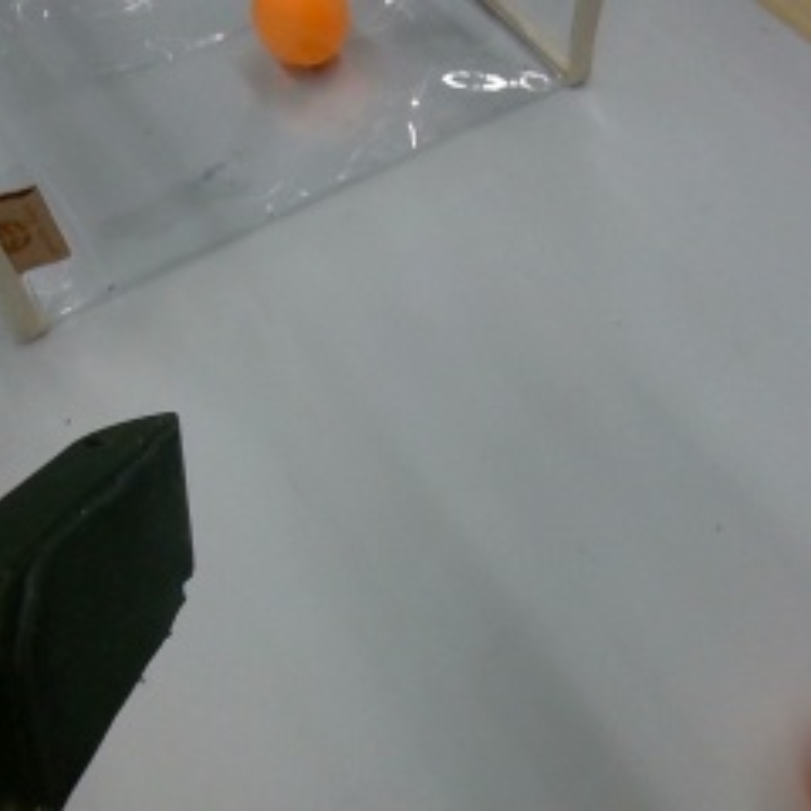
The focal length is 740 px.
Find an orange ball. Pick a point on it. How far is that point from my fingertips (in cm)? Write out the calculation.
Where the fingertips would meet: at (502, 447), depth: about 11.2 cm
Orange ball: at (309, 48), depth: about 30.4 cm
Ahead = object depth - fingertip depth = 30.4 - 11.2 = 19.2 cm
Right of the fingertips: about -6.5 cm
Down from the fingertips: about -15.4 cm
Distance = sqrt(ahead^2 + right^2 + down^2) = sqrt(19.2^2 + (-6.5)^2 + (-15.4)^2) = 25.5 cm
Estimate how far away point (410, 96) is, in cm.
31.3
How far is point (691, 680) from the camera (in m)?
0.207
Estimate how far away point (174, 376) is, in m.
0.249
